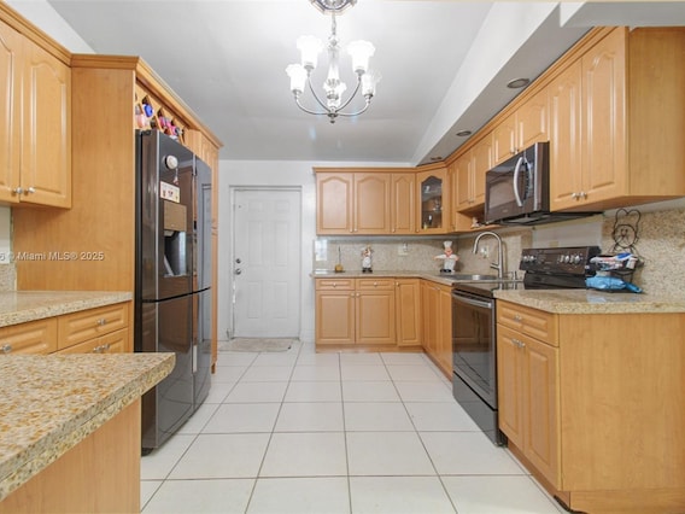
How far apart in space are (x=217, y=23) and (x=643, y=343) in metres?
2.69

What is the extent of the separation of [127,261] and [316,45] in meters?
1.55

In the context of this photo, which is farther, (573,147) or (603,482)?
(573,147)

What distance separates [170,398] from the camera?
73.4 inches

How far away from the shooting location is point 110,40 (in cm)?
204

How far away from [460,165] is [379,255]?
58.7 inches

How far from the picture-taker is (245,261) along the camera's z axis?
430cm

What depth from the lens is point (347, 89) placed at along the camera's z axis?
2658mm

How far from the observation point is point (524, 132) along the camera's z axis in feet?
7.02

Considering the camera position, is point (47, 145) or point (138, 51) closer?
point (47, 145)

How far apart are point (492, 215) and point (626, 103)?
3.69 ft

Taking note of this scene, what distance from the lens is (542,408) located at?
148 cm

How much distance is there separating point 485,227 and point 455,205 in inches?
20.7

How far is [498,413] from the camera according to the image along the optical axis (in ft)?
6.12

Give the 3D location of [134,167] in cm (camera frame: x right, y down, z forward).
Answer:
(-114, -49, 173)

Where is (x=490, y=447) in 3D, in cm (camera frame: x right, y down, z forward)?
(84, 108, 185)

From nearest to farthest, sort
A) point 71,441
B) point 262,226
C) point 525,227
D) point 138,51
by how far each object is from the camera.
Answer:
point 71,441, point 138,51, point 525,227, point 262,226

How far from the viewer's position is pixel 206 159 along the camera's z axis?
277 centimetres

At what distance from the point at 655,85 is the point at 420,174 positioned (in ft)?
8.55

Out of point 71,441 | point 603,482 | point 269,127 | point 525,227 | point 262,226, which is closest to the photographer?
point 71,441

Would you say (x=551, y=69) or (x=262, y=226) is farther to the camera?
(x=262, y=226)

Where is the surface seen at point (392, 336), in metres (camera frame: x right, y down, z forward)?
(0.56, 0.90, 3.67)

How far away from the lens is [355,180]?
3985 millimetres
